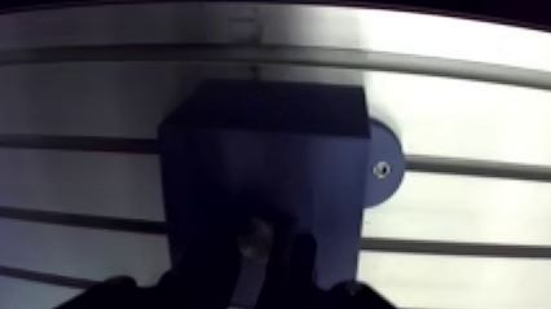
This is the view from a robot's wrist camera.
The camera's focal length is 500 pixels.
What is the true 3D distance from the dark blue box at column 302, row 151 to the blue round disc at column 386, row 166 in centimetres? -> approx. 7.3 centimeters
